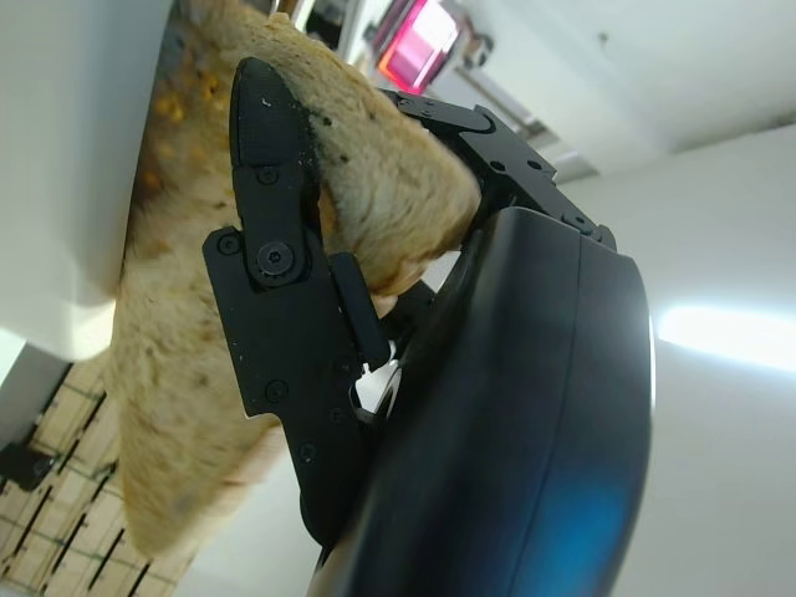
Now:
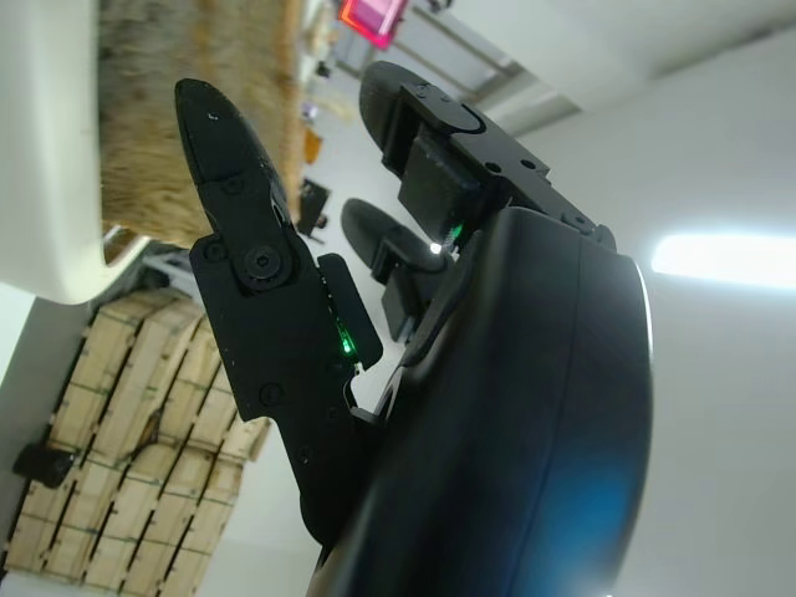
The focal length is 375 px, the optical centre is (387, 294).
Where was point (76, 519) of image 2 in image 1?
[45, 526]
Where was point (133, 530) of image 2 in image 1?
[101, 547]
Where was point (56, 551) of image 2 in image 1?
[20, 558]
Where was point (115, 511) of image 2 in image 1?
[85, 524]
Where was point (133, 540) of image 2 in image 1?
[99, 557]
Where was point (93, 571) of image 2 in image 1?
[54, 585]
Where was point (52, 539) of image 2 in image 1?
[19, 544]
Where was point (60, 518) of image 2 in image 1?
[30, 523]
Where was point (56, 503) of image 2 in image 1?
[28, 507]
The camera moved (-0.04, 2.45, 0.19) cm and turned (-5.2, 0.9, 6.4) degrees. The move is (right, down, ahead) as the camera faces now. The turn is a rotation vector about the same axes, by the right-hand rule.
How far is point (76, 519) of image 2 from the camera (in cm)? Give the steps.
Same point in image 1: (45, 526)
Lens distortion: too large to triangulate
Depth: about 266.1 cm
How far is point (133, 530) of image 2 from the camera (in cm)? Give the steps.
Same point in image 1: (101, 547)
Lens distortion: small
Without the rotation = (101, 547) rotated by (5.2, -0.9, -6.4) degrees = (135, 531)
Disparity in x = 135 - 133 = 2 px, too small to triangulate
Depth: about 266.3 cm
